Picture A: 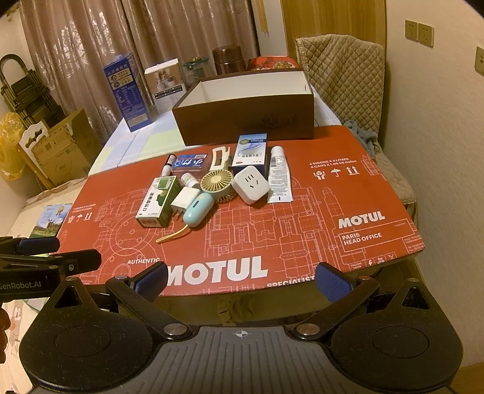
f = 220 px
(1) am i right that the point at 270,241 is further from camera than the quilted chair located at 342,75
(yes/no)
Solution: No.
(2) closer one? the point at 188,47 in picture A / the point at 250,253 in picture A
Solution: The point at 250,253 in picture A.
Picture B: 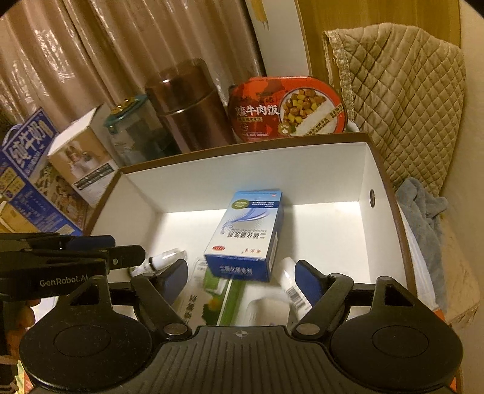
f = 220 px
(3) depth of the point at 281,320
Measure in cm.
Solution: About 19.4 centimetres.
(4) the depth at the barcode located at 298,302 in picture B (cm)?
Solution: About 21.7 centimetres.
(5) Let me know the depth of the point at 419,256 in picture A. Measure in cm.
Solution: About 85.0 centimetres.
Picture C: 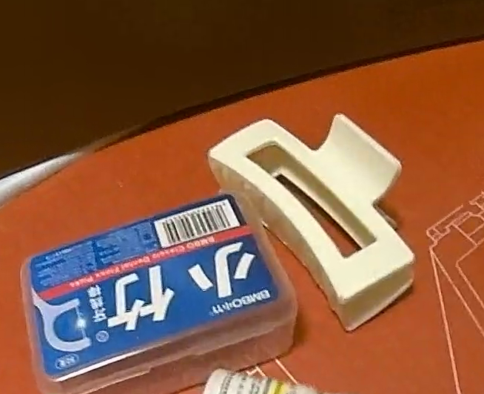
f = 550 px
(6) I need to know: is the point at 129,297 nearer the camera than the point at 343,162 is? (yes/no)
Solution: Yes.
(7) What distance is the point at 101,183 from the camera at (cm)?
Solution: About 24.4 centimetres.
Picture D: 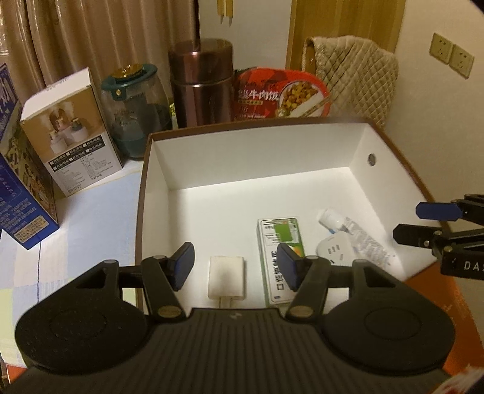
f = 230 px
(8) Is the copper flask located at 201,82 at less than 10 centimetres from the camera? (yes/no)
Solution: No.
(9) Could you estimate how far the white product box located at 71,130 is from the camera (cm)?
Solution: About 27.8 centimetres.
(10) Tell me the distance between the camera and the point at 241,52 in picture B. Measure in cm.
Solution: About 104.6 centimetres.
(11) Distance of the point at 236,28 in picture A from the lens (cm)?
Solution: About 129.0 centimetres.
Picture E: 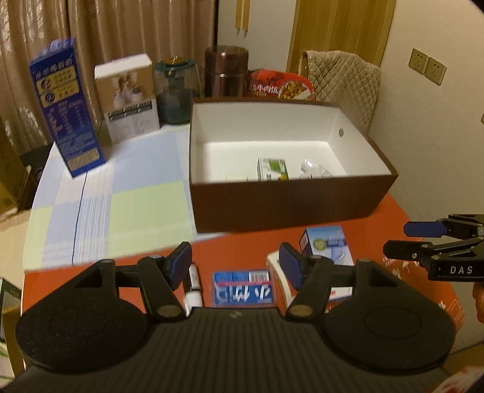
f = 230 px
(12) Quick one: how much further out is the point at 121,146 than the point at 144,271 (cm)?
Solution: About 41.1 centimetres.
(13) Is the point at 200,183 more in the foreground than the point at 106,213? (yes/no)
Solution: Yes.
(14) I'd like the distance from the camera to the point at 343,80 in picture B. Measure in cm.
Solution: About 34.4 centimetres.
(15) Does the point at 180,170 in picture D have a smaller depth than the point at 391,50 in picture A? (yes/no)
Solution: Yes.
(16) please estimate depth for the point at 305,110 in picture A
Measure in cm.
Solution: About 46.0 centimetres.
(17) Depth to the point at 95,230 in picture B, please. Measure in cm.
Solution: About 25.7 centimetres.
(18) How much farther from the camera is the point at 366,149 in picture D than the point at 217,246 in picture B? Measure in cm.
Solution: 10.8 centimetres.
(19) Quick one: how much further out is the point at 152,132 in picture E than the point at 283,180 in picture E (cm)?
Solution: About 25.5 centimetres.
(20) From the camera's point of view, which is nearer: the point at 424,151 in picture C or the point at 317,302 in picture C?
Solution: The point at 317,302 in picture C.
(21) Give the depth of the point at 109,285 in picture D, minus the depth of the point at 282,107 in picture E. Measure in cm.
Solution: -39.8 centimetres.
